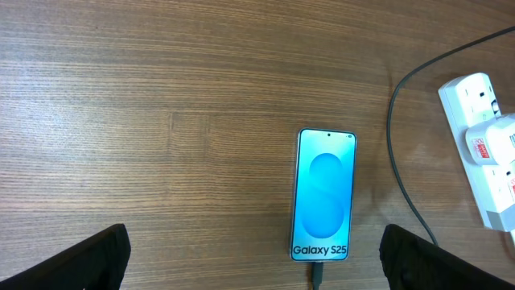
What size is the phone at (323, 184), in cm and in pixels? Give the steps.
True size: about 14.5 cm
Edge pixels: (318, 260), (327, 130)
Apparent size = sqrt((327 - 318)^2 + (260 - 130)^2) = 130 px
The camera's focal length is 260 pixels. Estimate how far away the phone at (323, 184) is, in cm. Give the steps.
Distance = focal length * true size / apparent size = 260 * 14.5 / 130 = 29.0 cm
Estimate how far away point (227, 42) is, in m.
0.277
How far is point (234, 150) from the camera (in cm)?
27.7
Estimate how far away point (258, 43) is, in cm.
28.4
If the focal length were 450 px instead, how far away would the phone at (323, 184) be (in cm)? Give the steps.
Distance = focal length * true size / apparent size = 450 * 14.5 / 130 = 50.2 cm
